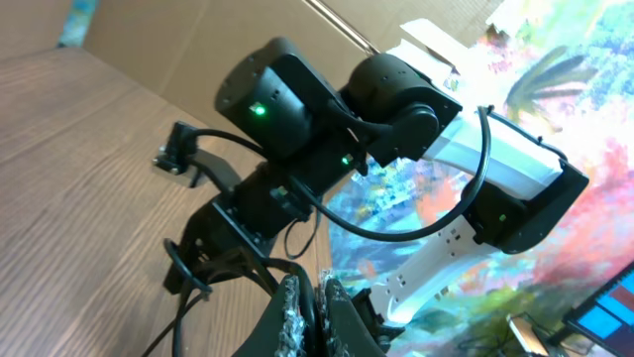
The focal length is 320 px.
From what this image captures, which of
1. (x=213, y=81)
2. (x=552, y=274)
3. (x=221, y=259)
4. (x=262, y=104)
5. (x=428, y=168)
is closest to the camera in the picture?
(x=262, y=104)

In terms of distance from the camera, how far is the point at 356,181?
105.4 cm

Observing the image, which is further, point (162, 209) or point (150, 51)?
point (150, 51)

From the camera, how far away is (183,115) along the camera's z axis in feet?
2.897

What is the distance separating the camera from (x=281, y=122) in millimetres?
227

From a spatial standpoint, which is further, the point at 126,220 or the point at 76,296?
the point at 126,220

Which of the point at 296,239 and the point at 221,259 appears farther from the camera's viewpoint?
the point at 296,239

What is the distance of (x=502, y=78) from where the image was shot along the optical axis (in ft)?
3.010

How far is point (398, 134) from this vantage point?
24.1 cm

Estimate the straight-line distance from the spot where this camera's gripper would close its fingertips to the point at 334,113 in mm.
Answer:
169

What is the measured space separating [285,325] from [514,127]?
1.155 ft

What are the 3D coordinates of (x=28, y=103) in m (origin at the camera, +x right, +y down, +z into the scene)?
(-0.524, -0.136, 0.577)

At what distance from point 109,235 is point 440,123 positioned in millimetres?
498

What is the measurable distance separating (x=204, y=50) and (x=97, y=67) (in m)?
0.263

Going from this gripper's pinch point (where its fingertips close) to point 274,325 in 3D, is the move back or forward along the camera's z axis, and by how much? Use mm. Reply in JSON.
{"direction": "back", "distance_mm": 31}

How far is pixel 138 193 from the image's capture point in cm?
58.6

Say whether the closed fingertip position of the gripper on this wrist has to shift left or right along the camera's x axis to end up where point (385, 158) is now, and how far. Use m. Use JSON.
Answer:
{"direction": "right", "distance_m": 0.054}

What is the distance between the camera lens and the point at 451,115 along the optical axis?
0.852ft

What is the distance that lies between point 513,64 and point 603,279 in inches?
42.60

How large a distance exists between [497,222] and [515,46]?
0.723m

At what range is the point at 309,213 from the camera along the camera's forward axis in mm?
278

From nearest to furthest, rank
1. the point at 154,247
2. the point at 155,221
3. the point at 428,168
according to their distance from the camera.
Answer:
the point at 154,247 < the point at 155,221 < the point at 428,168

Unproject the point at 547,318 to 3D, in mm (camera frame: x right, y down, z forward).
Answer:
(1054, 642, 1464)

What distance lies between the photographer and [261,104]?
0.215 m

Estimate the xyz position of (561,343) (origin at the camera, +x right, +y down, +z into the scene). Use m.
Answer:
(1.069, 0.723, 1.401)

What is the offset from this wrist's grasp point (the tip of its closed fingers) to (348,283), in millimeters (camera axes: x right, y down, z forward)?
(122, 385, 1200)

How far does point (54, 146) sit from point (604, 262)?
181.8 cm
